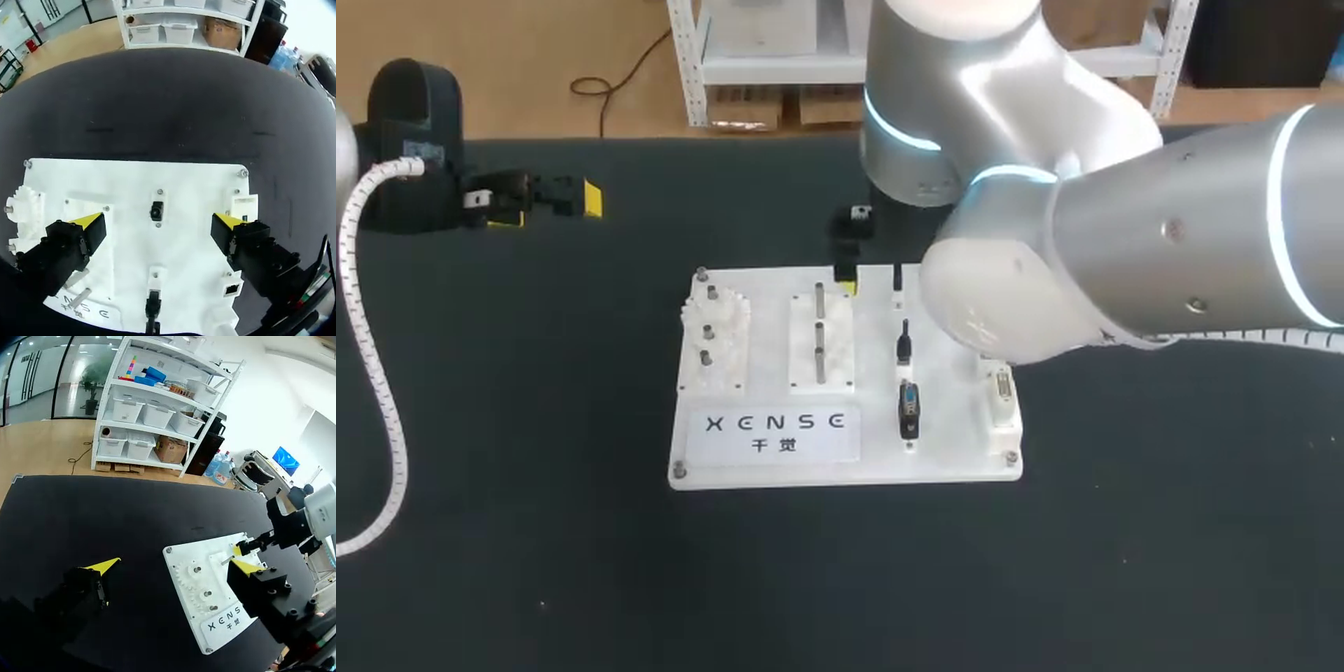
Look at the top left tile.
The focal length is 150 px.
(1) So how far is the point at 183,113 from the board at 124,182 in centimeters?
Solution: Roughly 10.5cm.
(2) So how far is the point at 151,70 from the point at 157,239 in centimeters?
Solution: Roughly 22.3cm.
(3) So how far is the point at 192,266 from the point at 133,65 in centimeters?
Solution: Roughly 28.1cm.
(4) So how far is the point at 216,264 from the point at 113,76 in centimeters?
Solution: Roughly 28.3cm.
